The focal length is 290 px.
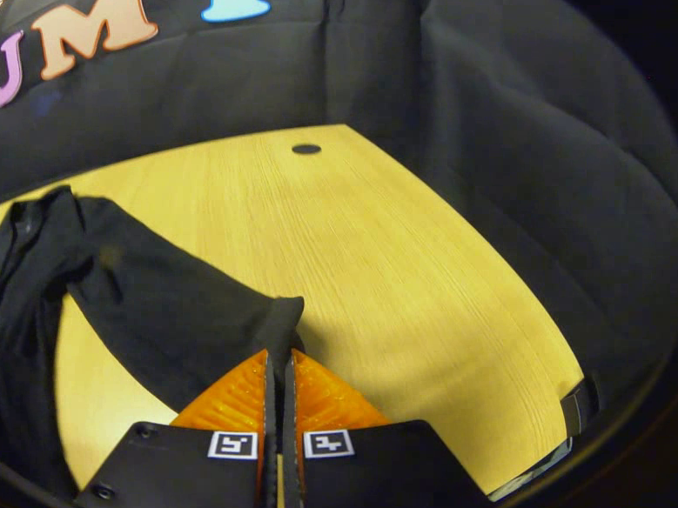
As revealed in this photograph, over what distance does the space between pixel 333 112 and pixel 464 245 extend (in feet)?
1.800

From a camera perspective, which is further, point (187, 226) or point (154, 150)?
point (154, 150)

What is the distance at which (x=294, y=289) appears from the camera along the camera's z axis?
0.243 meters

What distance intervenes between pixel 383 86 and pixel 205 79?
1.471 feet

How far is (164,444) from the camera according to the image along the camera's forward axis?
0.168 feet

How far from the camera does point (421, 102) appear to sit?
2.284 feet

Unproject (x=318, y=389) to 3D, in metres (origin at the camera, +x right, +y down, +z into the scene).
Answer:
(-0.006, 0.063, 0.107)

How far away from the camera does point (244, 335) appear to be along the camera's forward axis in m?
0.196

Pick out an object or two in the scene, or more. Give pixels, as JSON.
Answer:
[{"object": "black garment", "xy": [2, 304]}, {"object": "cloth wall", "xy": [507, 139]}]

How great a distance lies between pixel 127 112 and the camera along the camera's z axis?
0.494m

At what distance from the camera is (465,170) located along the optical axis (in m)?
0.706

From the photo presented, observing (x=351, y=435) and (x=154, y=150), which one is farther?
(x=154, y=150)

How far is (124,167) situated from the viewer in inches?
18.17

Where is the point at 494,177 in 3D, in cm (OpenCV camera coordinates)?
(40.9, -21.5, 63.3)

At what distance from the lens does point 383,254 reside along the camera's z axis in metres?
0.290

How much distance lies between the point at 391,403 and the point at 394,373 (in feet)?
0.086

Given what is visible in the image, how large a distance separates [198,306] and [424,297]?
19.9 centimetres

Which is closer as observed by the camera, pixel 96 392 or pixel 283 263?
pixel 96 392
